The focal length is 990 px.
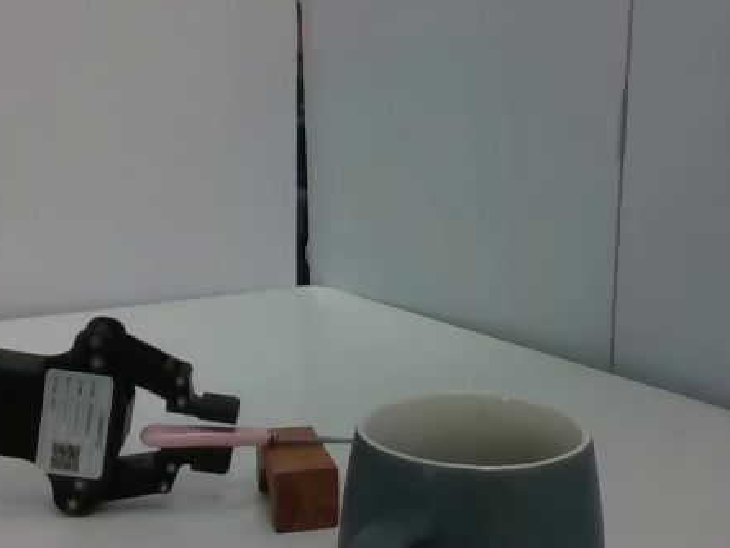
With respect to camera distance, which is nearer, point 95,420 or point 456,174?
point 95,420

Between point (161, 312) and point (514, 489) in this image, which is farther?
point (161, 312)

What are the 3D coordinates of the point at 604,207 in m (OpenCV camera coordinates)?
(0.173, -0.048, 0.716)

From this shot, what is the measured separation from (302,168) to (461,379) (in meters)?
0.385

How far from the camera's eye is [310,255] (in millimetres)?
1037

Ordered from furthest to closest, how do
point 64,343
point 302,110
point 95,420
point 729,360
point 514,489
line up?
point 302,110
point 64,343
point 729,360
point 95,420
point 514,489

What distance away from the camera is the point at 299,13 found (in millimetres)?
976

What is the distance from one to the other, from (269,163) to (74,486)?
22.03 inches

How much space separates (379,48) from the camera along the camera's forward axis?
2.961 feet

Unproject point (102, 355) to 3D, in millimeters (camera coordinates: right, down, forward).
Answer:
(-120, 37, 459)

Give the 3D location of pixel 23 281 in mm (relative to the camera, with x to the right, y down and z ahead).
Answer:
(-297, 7, 877)

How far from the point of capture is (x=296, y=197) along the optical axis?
100.4cm

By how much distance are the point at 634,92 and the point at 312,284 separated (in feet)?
1.482

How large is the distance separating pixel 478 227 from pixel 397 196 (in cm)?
10.9

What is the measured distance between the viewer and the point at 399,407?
1.183 ft

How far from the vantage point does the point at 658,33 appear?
0.662 m

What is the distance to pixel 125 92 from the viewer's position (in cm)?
89.4

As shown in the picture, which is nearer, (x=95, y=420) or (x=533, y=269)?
(x=95, y=420)

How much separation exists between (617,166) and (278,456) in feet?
1.186

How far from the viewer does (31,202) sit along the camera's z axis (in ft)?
2.848

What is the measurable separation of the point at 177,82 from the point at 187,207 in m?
0.115

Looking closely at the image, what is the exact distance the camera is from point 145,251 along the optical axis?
930 millimetres

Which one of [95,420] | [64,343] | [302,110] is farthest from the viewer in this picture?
[302,110]
